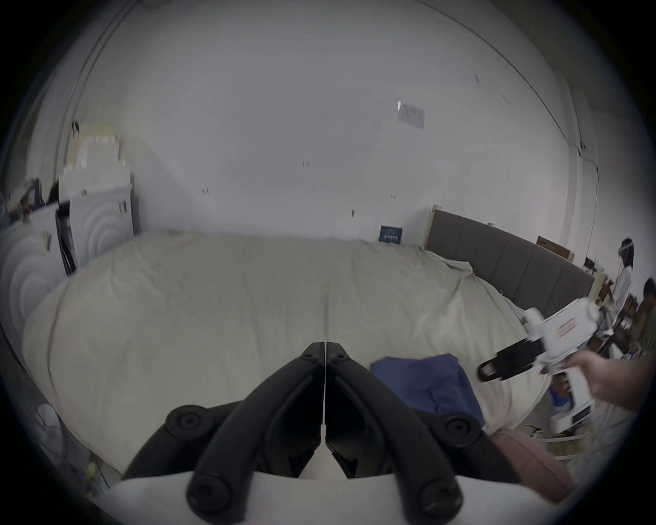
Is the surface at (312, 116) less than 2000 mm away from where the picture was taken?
yes
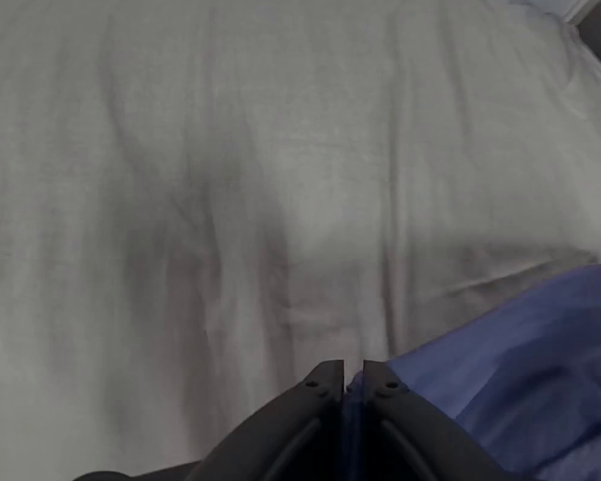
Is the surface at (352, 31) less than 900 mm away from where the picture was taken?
yes
